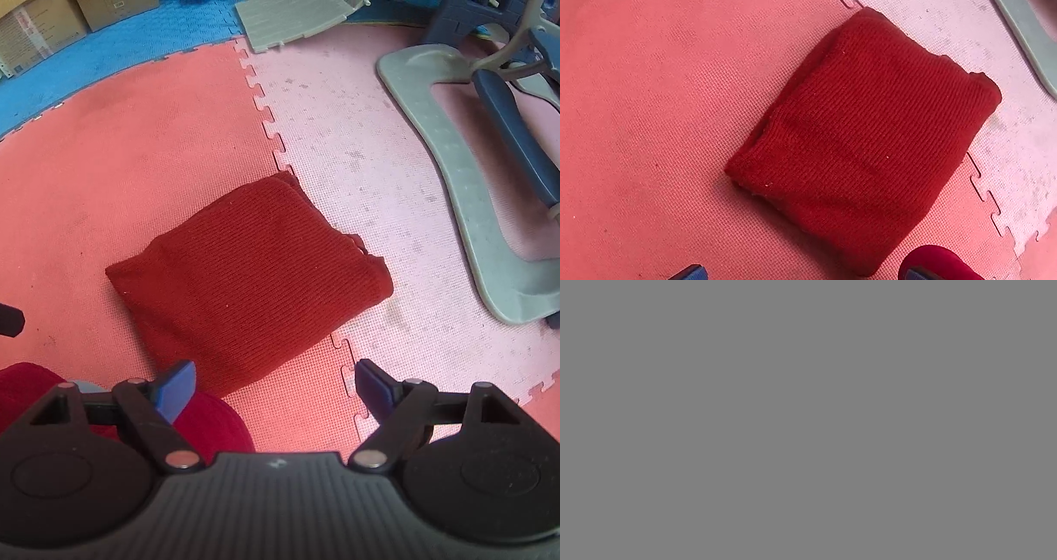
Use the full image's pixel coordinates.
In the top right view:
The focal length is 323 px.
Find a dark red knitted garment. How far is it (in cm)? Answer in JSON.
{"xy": [856, 142], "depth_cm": 39.1}
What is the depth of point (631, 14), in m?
0.428
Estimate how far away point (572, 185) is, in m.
0.413
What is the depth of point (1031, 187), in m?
0.499
